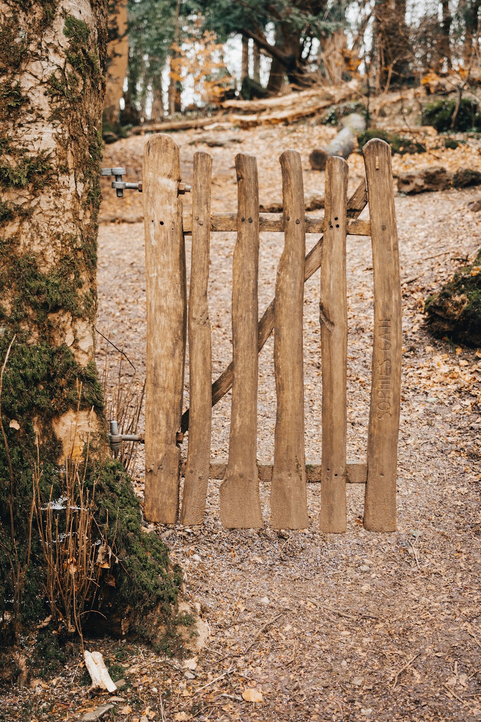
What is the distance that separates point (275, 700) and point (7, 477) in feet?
4.66

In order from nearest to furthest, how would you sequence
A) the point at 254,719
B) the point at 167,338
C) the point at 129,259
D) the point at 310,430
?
the point at 254,719, the point at 167,338, the point at 310,430, the point at 129,259

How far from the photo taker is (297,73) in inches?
663

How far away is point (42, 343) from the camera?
234cm

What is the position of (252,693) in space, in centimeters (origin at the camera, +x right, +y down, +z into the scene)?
(5, 136, 227)

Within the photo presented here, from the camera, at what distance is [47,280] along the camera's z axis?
2.32 meters

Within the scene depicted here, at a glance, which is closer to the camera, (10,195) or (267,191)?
(10,195)

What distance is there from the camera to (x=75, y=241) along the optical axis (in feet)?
7.84

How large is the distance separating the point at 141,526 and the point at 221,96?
54.6ft

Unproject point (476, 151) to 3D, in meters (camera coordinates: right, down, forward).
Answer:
(4.40, -3.89, 10.33)

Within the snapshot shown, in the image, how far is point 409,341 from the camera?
5.30 m

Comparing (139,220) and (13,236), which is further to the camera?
(139,220)

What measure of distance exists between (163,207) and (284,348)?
2.94 feet

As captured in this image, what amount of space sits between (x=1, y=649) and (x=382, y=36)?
44.8 ft

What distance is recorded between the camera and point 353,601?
2.86m

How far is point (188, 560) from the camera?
9.91 feet

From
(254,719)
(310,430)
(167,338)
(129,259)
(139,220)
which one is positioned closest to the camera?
(254,719)

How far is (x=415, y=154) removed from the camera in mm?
10727

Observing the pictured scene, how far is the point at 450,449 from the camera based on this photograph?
409 centimetres

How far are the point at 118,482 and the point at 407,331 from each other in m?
3.72

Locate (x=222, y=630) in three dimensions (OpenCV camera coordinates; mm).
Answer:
(-85, 1268, 2607)

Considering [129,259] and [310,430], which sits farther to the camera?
[129,259]

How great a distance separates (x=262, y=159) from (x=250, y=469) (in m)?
10.5
